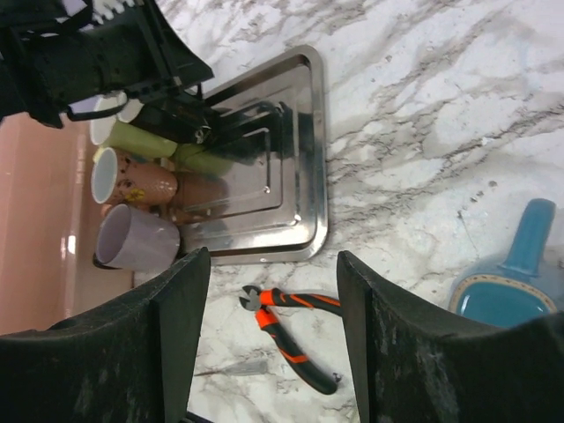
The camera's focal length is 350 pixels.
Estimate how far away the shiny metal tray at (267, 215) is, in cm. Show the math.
Actual span ≈ 25.4 cm
Opposite edges: (249, 71), (255, 261)
Apparent span = √((255 - 249)² + (261 - 71)²) = 190 px
Distance from the camera = focal length × actual span / apparent span = 350 × 25.4 / 190 = 46.8 cm
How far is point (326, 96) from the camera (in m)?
0.396
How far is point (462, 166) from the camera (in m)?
0.297
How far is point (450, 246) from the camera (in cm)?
29.5
